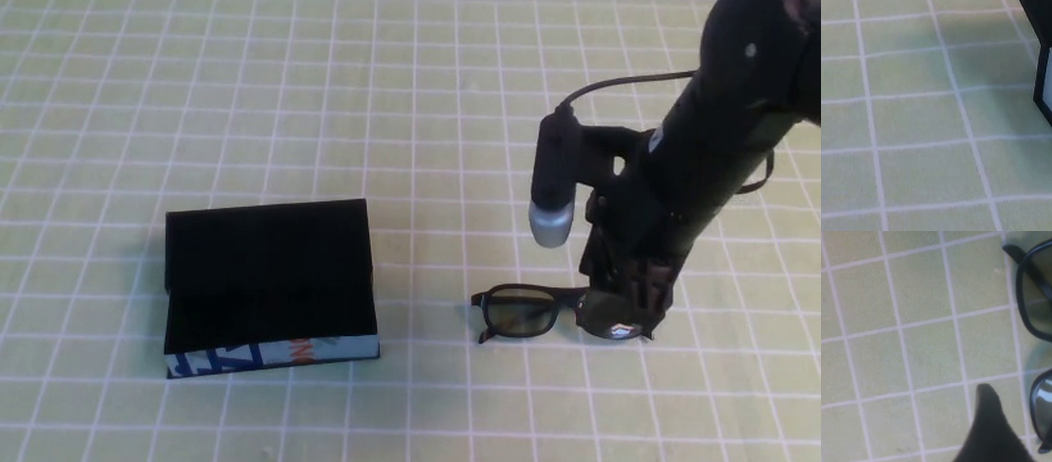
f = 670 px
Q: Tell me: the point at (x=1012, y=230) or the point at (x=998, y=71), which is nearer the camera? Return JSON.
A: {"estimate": "point at (x=1012, y=230)"}
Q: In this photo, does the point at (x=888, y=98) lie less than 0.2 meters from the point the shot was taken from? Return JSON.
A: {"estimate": false}
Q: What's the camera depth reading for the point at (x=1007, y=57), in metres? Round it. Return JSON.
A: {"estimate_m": 0.39}
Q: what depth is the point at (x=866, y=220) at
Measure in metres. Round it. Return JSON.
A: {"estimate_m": 0.30}
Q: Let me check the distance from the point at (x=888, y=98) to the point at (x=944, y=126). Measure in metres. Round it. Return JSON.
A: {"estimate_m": 0.04}
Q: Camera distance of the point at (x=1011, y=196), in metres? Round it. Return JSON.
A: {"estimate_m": 0.31}
